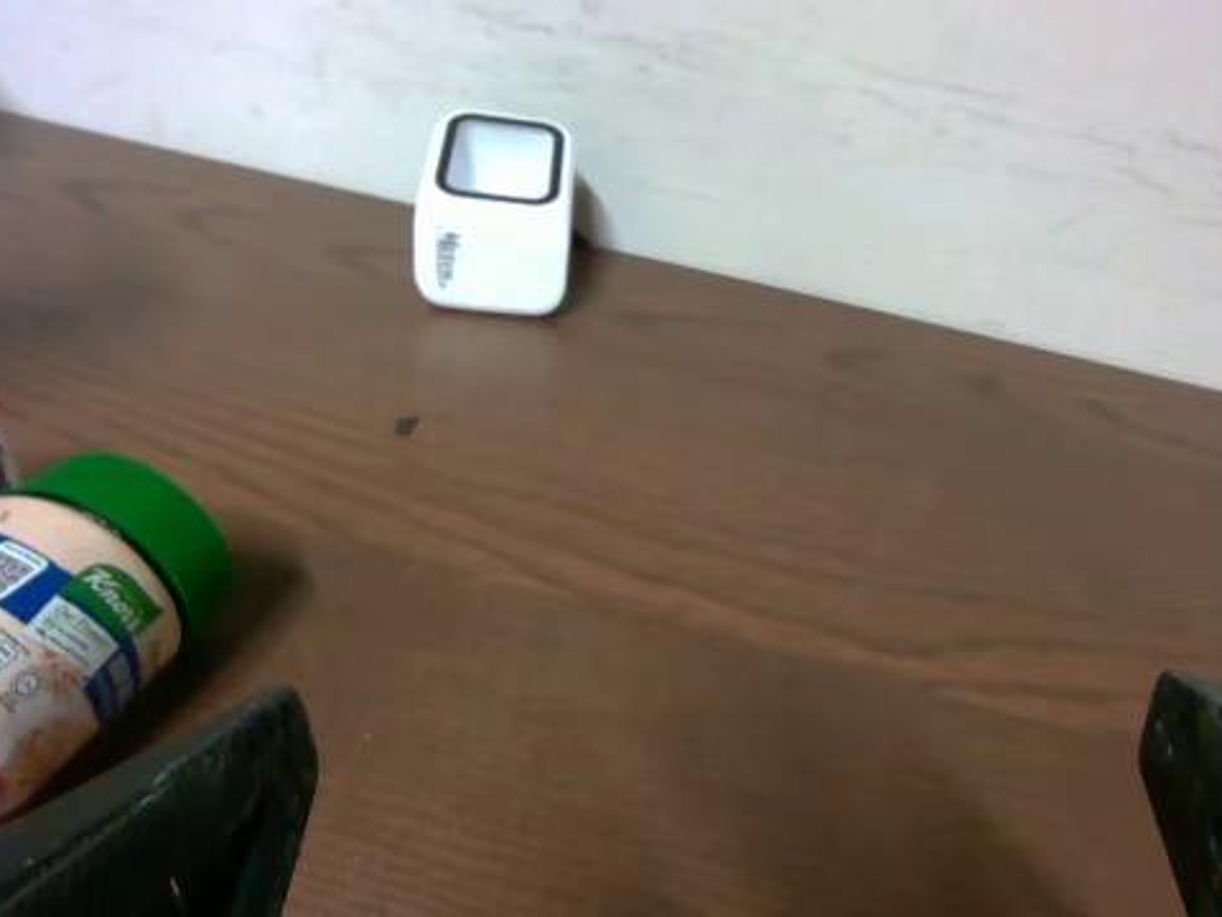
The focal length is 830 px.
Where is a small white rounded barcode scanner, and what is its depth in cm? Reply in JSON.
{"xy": [497, 177], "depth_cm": 49.3}
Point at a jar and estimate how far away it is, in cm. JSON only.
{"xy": [67, 584], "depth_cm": 21.0}
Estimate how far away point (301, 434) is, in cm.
37.3
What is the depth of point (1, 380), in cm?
37.0
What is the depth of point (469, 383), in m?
0.43
